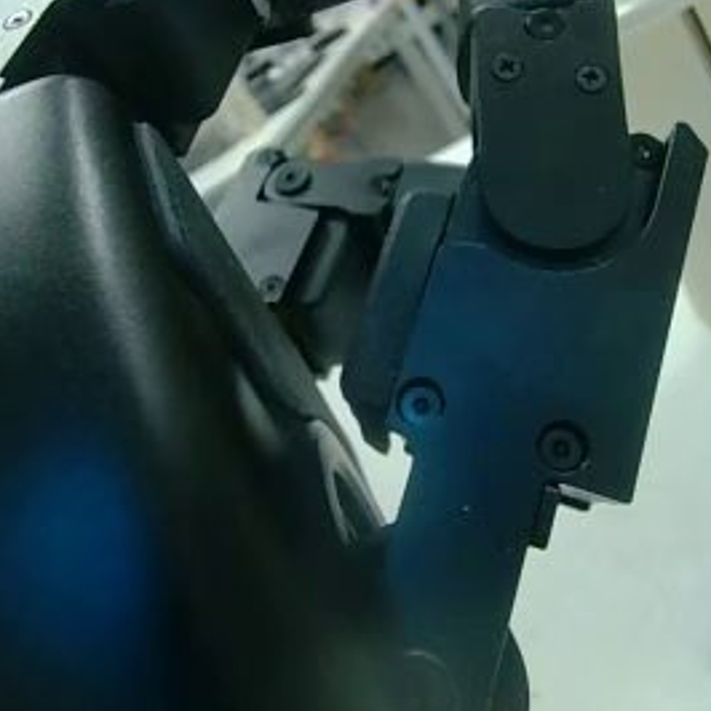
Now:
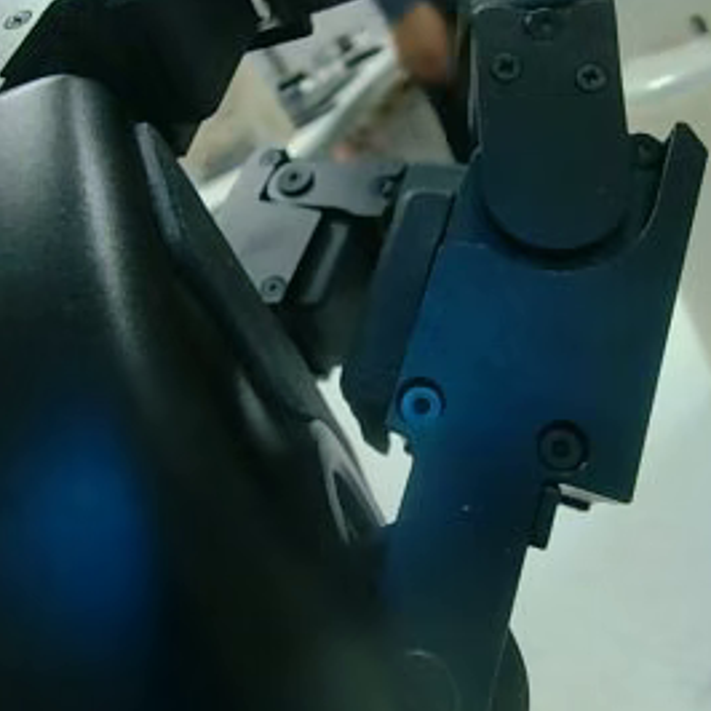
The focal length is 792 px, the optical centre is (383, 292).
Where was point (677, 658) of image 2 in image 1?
[685, 623]
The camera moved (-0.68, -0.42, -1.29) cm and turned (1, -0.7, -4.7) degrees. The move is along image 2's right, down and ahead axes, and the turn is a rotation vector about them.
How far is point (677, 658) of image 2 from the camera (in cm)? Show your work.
Match in image 1: (685, 623)
Lens distortion: small
Without the rotation = (685, 623) rotated by (-1, 0.7, 4.7) degrees = (669, 665)
Parallax in x = 669 - 677 = -8 px, too small to triangulate
Depth ≈ 21.4 cm
